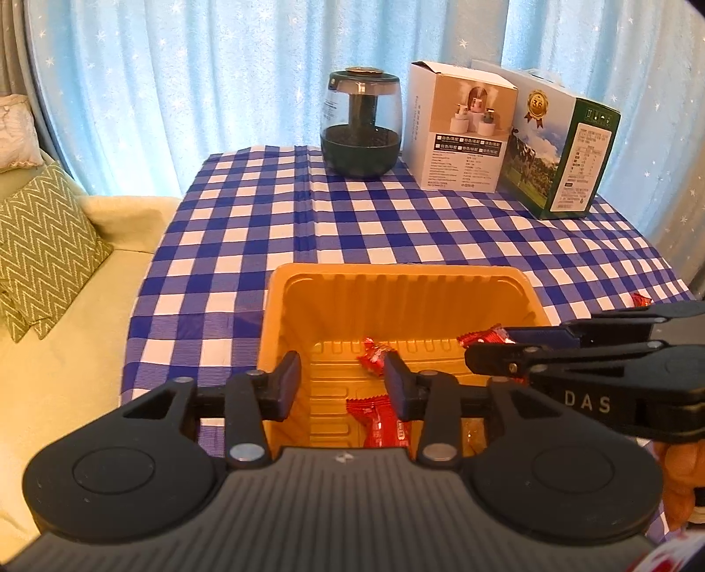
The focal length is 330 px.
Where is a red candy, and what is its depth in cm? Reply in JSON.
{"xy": [373, 360], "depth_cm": 24.2}
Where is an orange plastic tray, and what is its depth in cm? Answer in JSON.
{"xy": [321, 310], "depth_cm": 25.8}
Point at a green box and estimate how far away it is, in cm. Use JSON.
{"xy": [562, 140], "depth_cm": 34.8}
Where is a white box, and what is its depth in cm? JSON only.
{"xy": [454, 148], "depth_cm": 43.2}
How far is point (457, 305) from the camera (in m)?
0.26
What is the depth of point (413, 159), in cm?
48.9
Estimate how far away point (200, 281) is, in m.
0.32
